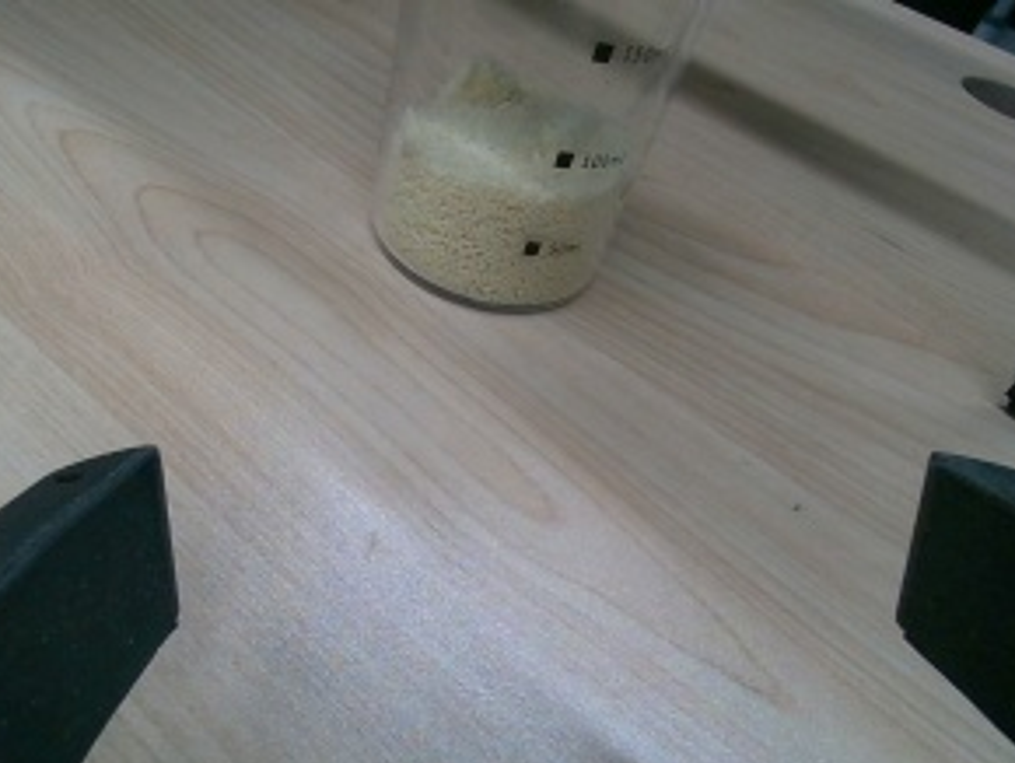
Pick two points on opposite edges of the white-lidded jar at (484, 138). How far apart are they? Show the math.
Real size ~ 5.3 cm
Endpoints: (388, 124), (638, 161)
Size in the image = sqrt((638 - 388)**2 + (161 - 124)**2) = 253 px
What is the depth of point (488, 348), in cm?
16.9
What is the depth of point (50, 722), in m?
0.065
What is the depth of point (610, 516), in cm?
14.5
